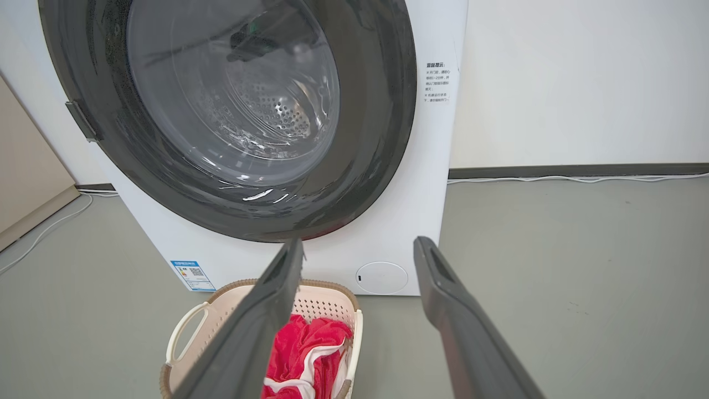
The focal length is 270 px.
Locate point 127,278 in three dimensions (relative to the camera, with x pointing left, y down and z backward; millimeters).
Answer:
(711, 181, -833)

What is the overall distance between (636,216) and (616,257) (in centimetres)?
25.4

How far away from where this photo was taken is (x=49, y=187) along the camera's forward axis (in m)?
1.23

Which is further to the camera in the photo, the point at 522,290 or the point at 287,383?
the point at 522,290

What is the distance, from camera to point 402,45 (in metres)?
0.31

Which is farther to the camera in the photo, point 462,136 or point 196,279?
point 462,136

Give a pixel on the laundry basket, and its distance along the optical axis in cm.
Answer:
(324, 301), 57.2 cm

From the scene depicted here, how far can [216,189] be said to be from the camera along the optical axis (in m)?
0.50

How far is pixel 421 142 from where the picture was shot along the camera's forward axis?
0.42 meters

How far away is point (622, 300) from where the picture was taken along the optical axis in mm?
623

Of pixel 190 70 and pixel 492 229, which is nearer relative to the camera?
pixel 190 70

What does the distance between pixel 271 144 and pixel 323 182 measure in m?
0.12

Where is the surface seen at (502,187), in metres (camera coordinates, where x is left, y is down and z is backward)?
(-0.576, -0.130, -1.062)

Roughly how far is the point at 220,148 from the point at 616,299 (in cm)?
93.3

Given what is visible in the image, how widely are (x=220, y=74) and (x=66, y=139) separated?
1.38 m

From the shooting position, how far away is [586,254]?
29.59 inches

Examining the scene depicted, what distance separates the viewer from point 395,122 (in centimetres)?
36.1

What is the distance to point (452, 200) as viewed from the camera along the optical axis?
101.3cm
